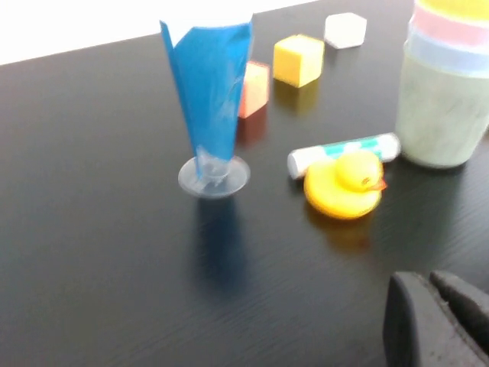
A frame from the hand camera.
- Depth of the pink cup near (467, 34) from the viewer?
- 27.3 cm, roughly.
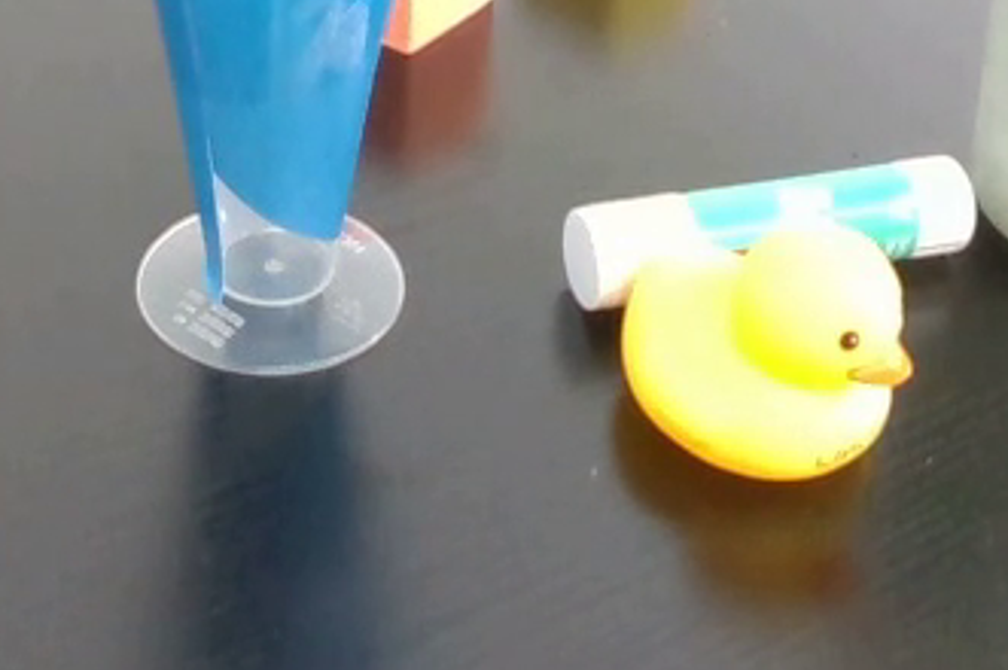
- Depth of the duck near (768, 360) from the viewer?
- 30.8 cm, roughly.
